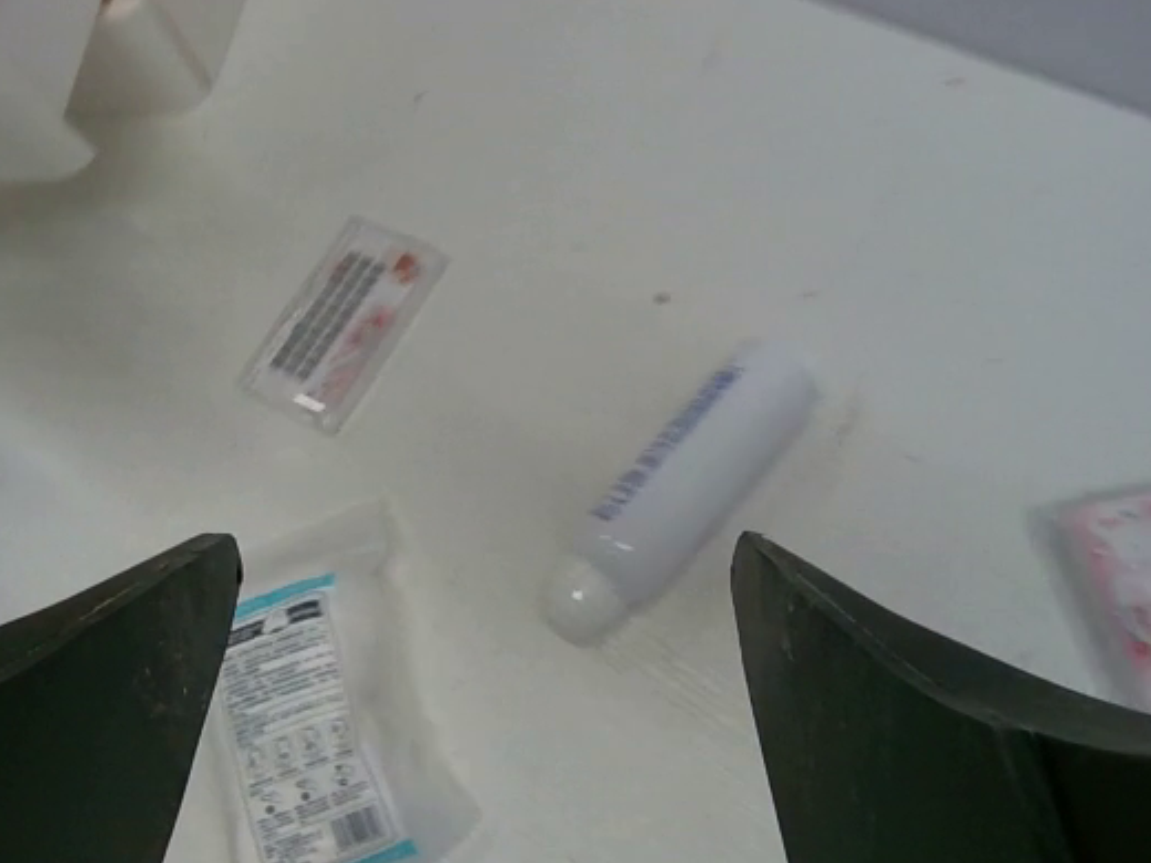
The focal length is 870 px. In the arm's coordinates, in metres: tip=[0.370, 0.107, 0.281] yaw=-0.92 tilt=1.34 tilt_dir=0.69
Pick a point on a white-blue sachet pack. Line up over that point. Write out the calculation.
White-blue sachet pack: at (310, 737)
Going straight down, the gripper lands at: (594, 752)
Error right in the image ≈ -0.114 m
Error up in the image ≈ 0.002 m
Image right, in the arm's axes = (cos(yaw), sin(yaw)) = (cos(-0.92), sin(-0.92)) = (0.606, -0.796)
Image up, in the arm's axes = (-sin(yaw), cos(yaw)) = (0.796, 0.606)
Move = error right · image right + error up · image up = -0.114 · (0.606, -0.796) + 0.002 · (0.796, 0.606) = (-0.067, 0.092) m
Goal = tip + move = (0.370, 0.107) + (-0.067, 0.092) = (0.303, 0.199) m
Length of the move = √((-0.067)² + 0.092²) = 0.114 m
Lined up already (within 0.02 m)? 0.114 ≥ 0.02, so no
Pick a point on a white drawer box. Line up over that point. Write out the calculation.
White drawer box: at (58, 29)
Going straight down, the gripper lands at: (594, 752)
Error right in the image ≈ -0.258 m
Error up in the image ≈ 0.342 m
Image right, in the arm's axes = (cos(yaw), sin(yaw)) = (cos(-0.92), sin(-0.92)) = (0.606, -0.796)
Image up, in the arm's axes = (-sin(yaw), cos(yaw)) = (0.796, 0.606)
Move = error right · image right + error up · image up = -0.258 · (0.606, -0.796) + 0.342 · (0.796, 0.606) = (0.116, 0.413) m
Goal = tip + move = (0.370, 0.107) + (0.116, 0.413) = (0.486, 0.520) m
Length of the move = √(0.116² + 0.413²) = 0.429 m
Lined up already (within 0.02 m)? 0.429 ≥ 0.02, so no
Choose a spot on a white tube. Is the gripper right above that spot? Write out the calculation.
White tube: at (687, 487)
Going straight down, the gripper lands at: (594, 752)
Error right in the image ≈ 0.047 m
Error up in the image ≈ 0.108 m
Image right, in the arm's axes = (cos(yaw), sin(yaw)) = (cos(-0.92), sin(-0.92)) = (0.606, -0.796)
Image up, in the arm's axes = (-sin(yaw), cos(yaw)) = (0.796, 0.606)
Move = error right · image right + error up · image up = 0.047 · (0.606, -0.796) + 0.108 · (0.796, 0.606) = (0.114, 0.028) m
Goal = tip + move = (0.370, 0.107) + (0.114, 0.028) = (0.484, 0.135) m
Length of the move = √(0.114² + 0.028²) = 0.117 m
Lined up (within 0.02 m)? 0.117 ≥ 0.02, so no
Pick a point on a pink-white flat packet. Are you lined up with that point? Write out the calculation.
Pink-white flat packet: at (346, 319)
Going straight down, the gripper lands at: (594, 752)
Error right in the image ≈ -0.132 m
Error up in the image ≈ 0.233 m
Image right, in the arm's axes = (cos(yaw), sin(yaw)) = (cos(-0.92), sin(-0.92)) = (0.606, -0.796)
Image up, in the arm's axes = (-sin(yaw), cos(yaw)) = (0.796, 0.606)
Move = error right · image right + error up · image up = -0.132 · (0.606, -0.796) + 0.233 · (0.796, 0.606) = (0.105, 0.246) m
Goal = tip + move = (0.370, 0.107) + (0.105, 0.246) = (0.475, 0.353) m
Length of the move = √(0.105² + 0.246²) = 0.267 m
Lined up (within 0.02 m)? 0.267 ≥ 0.02, so no
